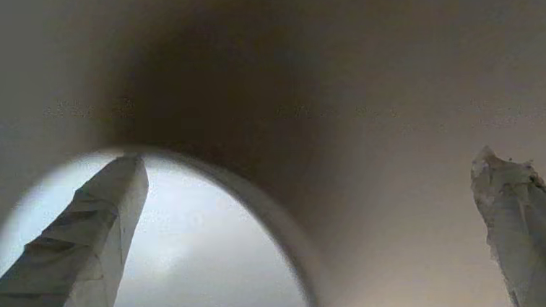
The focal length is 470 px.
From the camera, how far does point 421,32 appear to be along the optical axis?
166 millimetres

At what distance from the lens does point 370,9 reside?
17.4 centimetres

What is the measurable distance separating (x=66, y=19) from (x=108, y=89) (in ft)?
0.15

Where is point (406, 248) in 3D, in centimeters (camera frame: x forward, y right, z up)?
(16.0, 4.7, -3.3)

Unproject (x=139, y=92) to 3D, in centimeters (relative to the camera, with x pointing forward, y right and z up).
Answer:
(20.9, -5.9, 2.7)

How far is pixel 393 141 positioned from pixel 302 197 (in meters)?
0.04

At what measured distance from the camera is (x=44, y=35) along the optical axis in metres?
0.23

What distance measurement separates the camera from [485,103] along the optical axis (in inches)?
6.14

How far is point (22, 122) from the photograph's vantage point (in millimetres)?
235

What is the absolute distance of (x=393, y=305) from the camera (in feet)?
0.52

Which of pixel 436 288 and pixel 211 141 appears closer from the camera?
pixel 436 288

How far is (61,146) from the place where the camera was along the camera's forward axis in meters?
0.22

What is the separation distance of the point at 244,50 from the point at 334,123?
1.91 inches

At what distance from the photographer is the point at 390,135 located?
167mm

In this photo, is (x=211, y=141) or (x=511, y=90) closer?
(x=511, y=90)

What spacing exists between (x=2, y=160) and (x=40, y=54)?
0.06 metres

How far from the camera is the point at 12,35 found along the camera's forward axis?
0.24 meters

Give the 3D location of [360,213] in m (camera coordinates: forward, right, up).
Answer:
(0.167, 0.032, -0.022)

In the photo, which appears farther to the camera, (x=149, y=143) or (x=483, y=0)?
(x=149, y=143)

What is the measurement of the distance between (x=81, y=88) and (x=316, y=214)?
129 mm

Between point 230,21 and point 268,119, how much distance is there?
0.146 ft
